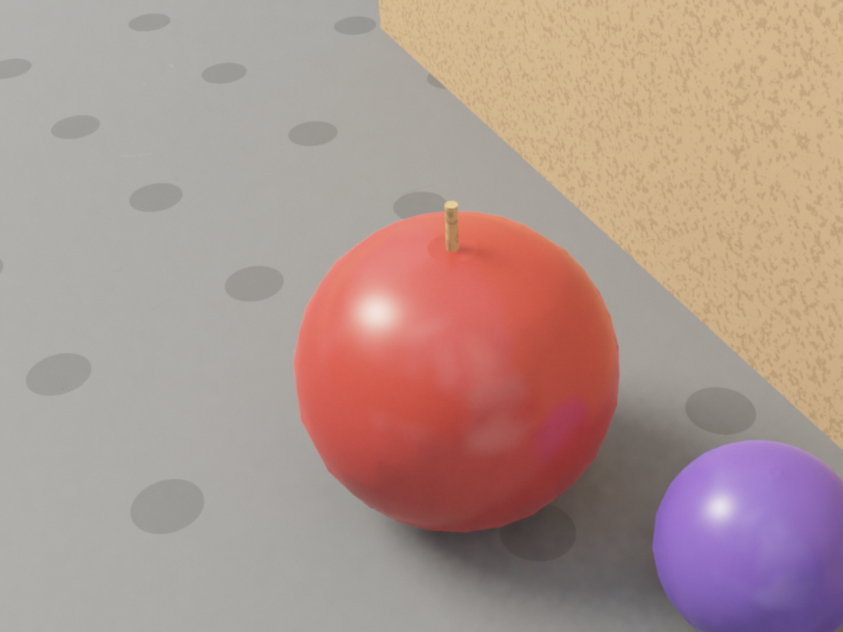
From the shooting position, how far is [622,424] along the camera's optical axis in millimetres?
279

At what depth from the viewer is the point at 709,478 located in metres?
0.21

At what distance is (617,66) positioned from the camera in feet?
1.01

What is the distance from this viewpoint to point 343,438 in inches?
8.91

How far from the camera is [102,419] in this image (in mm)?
288

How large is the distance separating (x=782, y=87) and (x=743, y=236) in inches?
1.64

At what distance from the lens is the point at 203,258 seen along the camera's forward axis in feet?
1.11

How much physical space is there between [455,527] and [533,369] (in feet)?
0.13

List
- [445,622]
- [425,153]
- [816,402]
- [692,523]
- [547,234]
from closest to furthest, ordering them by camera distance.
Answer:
1. [692,523]
2. [445,622]
3. [816,402]
4. [547,234]
5. [425,153]

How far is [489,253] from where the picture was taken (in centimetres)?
22.8

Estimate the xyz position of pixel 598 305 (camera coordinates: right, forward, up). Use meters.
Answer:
(0.035, 0.236, 0.002)

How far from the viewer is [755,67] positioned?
0.840 ft

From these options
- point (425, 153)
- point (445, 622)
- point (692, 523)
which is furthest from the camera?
point (425, 153)

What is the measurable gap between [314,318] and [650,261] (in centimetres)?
12.2

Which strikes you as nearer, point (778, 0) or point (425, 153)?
point (778, 0)

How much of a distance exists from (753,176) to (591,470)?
0.08 meters

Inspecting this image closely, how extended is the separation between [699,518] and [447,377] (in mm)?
52

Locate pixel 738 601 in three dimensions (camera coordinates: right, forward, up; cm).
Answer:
(5.6, 20.7, -5.0)

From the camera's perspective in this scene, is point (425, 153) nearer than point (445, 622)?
No

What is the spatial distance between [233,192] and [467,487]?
17.4 centimetres

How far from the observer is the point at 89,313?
0.32 m

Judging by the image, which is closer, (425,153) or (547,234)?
(547,234)

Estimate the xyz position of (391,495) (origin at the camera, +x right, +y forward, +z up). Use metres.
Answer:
(-0.006, 0.228, -0.035)
